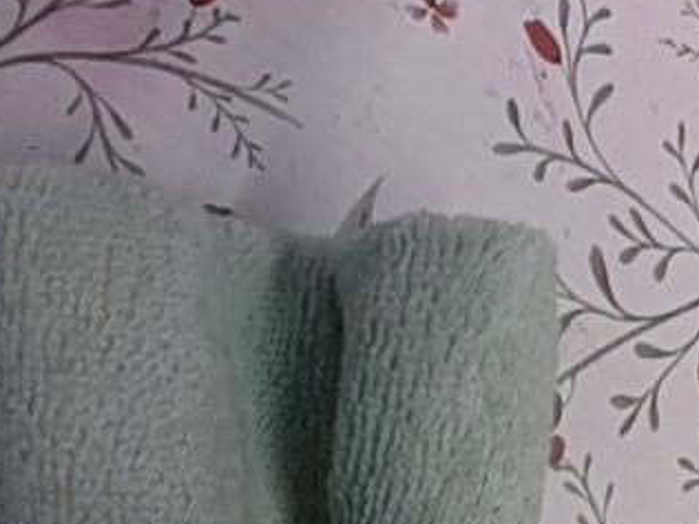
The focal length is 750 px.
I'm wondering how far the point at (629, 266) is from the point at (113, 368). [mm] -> 102
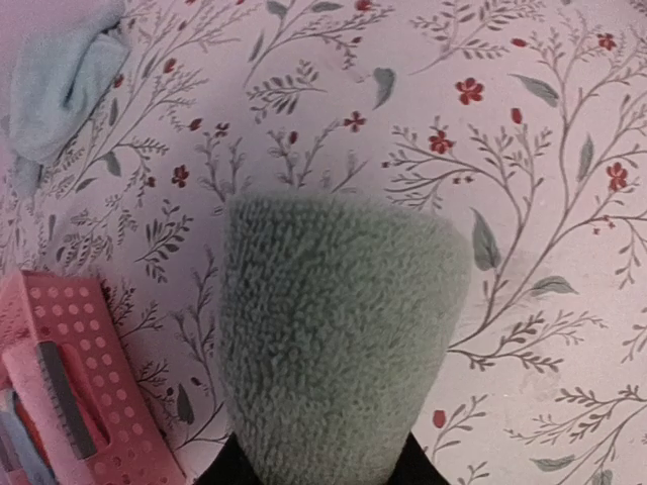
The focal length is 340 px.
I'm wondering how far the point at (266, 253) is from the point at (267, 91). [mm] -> 180
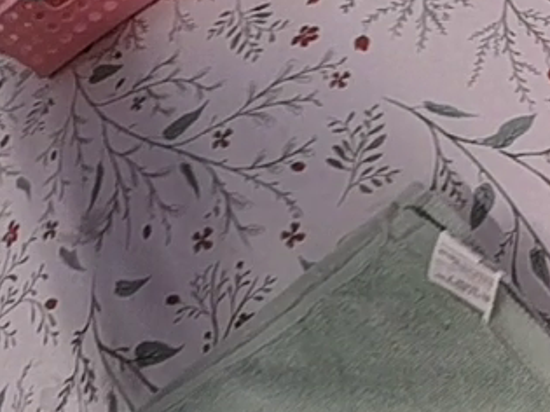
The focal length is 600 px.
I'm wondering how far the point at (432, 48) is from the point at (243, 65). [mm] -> 118
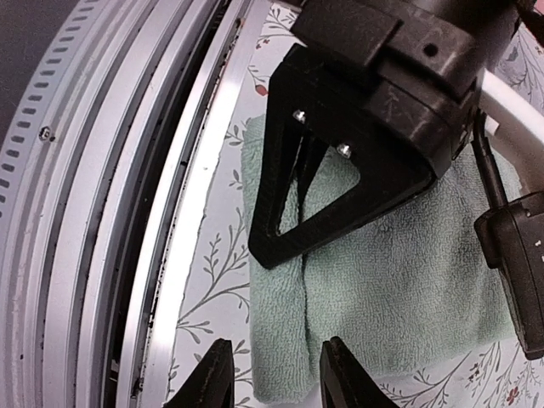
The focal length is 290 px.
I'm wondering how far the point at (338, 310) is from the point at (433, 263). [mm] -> 57
